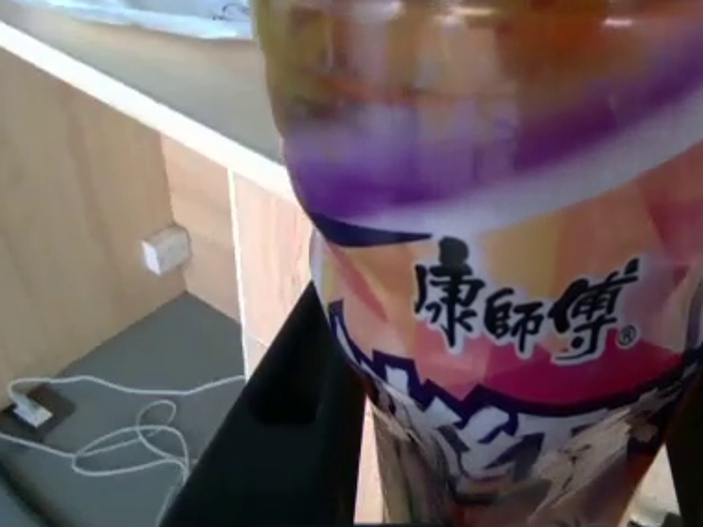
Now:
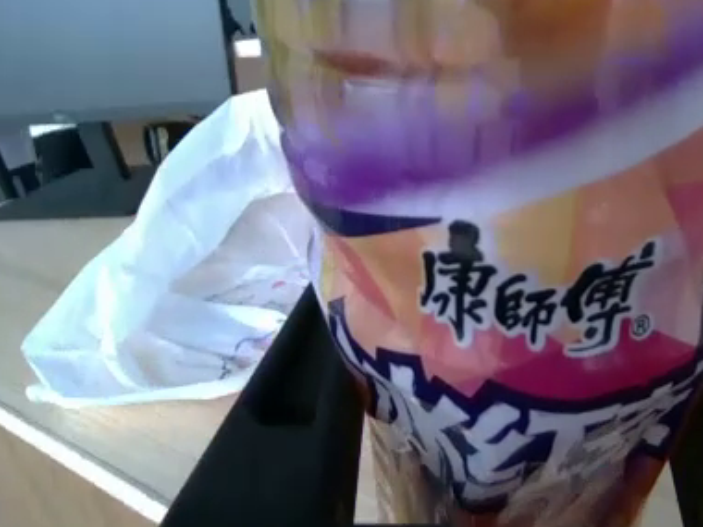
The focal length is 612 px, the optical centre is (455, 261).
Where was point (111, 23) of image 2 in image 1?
out of view
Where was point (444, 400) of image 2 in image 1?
on the gripper
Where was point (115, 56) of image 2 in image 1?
out of view
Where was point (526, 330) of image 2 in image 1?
moved
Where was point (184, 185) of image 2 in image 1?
out of view
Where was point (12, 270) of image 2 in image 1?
out of view
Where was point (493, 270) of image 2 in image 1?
moved
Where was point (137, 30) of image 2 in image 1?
out of view
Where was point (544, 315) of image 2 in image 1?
moved
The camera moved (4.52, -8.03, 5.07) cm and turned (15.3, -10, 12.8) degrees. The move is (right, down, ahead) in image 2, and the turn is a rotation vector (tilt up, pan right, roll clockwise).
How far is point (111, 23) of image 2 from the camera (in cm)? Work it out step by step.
In image 1: out of view, so can't triangulate
Depth by eye ≈ 75.7 cm
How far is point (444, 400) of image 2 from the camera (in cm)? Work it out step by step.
In image 1: it moves with the camera, so can't triangulate
Depth by eye ≈ 7.8 cm
